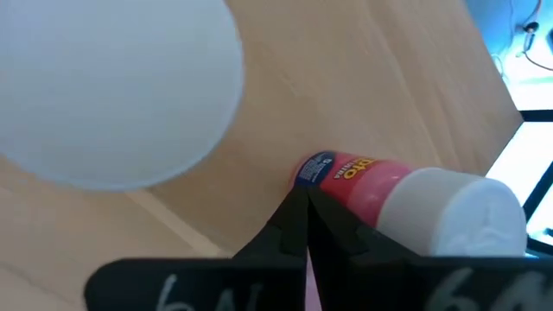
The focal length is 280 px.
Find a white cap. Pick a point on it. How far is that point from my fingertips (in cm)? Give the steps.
Where the fingertips would meet: pixel (302, 202), depth ≈ 10.9 cm
White cap: pixel (452, 215), depth ≈ 7.9 cm
Ahead = object depth - fingertip depth = 7.9 - 10.9 = -3.0 cm
Right of the fingertips ≈ 4.0 cm
Down from the fingertips ≈ -0.1 cm
Total distance = √(ahead² + right² + down²) = √((-3.0)² + 4.0² + (-0.1)²) = 5.0 cm
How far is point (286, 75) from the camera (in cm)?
13.0
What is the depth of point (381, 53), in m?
0.147
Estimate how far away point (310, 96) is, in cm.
13.5
